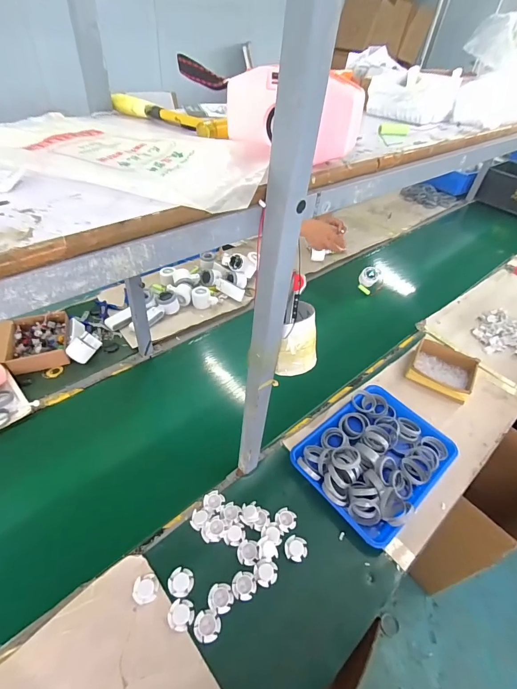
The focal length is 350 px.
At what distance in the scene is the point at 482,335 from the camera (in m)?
1.095

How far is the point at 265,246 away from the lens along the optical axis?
383mm

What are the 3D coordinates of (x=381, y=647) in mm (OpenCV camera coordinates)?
(388, 954, 1099)

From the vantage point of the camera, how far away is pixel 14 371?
2.789ft

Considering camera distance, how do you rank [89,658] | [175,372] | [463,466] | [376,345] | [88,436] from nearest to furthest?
[89,658] → [463,466] → [88,436] → [175,372] → [376,345]

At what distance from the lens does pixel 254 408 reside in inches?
22.58

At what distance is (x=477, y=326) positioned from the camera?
1.130 metres

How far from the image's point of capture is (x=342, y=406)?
860mm

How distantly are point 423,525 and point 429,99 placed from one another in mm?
802

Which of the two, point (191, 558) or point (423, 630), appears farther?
point (423, 630)

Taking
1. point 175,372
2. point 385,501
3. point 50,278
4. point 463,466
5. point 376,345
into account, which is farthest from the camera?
point 376,345

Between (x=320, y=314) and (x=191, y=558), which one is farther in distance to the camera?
(x=320, y=314)

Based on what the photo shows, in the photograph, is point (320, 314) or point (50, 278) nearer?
point (50, 278)

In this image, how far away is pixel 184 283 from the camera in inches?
43.60

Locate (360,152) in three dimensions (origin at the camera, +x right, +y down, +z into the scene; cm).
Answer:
(13.7, -25.8, 47.0)

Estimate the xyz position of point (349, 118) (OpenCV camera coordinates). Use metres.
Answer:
(0.094, -0.232, 0.359)

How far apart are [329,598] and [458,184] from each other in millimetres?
2054

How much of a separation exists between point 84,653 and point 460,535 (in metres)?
0.984

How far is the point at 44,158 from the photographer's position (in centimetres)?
35.0

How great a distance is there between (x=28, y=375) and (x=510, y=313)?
1.462 metres

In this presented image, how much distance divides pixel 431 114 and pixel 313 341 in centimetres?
50.9

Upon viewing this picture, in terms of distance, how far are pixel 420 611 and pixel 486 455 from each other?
27.80 inches

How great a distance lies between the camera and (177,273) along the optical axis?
1.133 metres
